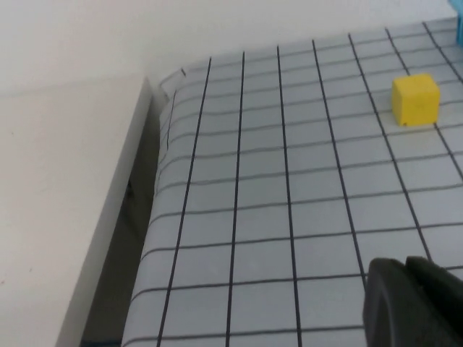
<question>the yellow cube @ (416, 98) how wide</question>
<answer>approximately 4.7 cm</answer>
